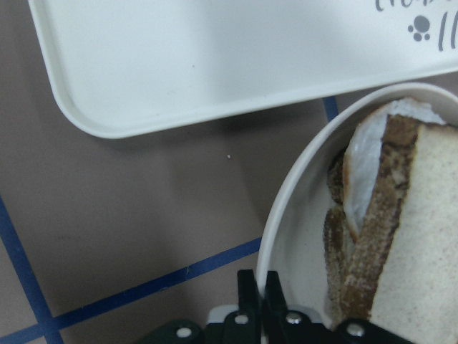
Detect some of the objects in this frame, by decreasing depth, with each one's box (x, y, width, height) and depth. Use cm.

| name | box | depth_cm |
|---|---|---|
| white tray | [29, 0, 429, 138] | 21.6 |
| bread slice | [323, 150, 33, 175] | 16.1 |
| bread slice | [340, 116, 118, 228] | 13.4 |

